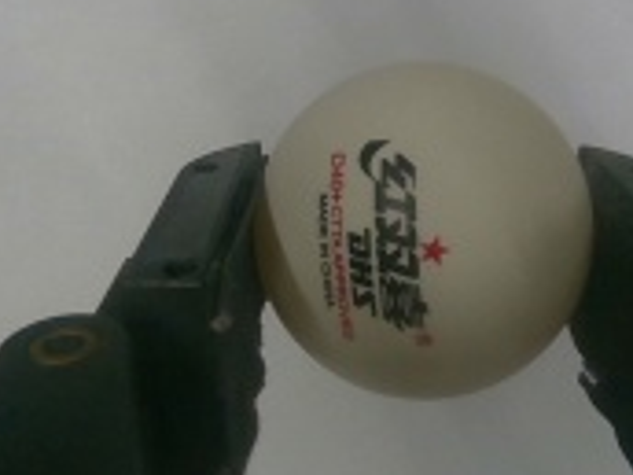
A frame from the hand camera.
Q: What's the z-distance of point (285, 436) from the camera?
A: Its depth is about 9.1 in.
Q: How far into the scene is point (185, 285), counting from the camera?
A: Roughly 3.0 in from the viewpoint.
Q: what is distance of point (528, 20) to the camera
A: Roughly 9.8 in from the viewpoint.
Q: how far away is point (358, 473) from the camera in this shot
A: Its depth is about 9.2 in.
